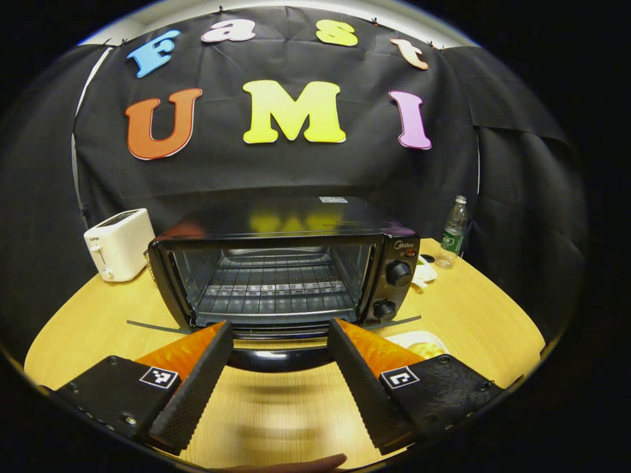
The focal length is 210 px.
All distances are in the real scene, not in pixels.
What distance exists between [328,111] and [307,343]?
0.741 meters

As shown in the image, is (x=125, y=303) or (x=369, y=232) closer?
(x=369, y=232)

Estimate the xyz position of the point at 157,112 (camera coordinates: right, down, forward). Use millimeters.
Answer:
(-521, -510, 444)

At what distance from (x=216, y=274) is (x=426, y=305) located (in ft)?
1.394

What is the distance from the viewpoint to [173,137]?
50.2cm

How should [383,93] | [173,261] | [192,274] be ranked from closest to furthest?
[173,261] → [192,274] → [383,93]

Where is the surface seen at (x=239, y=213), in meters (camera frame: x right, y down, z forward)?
(-0.113, -0.041, 0.300)

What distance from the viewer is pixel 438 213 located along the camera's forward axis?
80.5cm

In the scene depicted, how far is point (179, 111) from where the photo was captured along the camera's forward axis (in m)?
0.472

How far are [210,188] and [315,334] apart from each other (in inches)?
22.60

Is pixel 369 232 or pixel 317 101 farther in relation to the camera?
pixel 317 101

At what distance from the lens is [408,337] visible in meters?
0.286

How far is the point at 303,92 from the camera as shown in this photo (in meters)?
0.553

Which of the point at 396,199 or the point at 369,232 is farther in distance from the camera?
the point at 396,199

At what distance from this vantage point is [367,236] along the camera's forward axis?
0.751 ft

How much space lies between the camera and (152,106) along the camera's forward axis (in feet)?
1.384

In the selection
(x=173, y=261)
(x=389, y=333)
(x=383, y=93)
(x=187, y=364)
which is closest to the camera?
(x=187, y=364)

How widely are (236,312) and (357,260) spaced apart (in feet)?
0.667

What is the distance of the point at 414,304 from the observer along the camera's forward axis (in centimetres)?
36.9

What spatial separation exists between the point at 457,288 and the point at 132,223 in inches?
32.30

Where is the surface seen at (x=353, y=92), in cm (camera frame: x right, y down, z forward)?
(16.7, -59.1, 58.3)

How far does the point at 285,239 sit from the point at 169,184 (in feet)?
1.965

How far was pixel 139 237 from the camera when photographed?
401mm
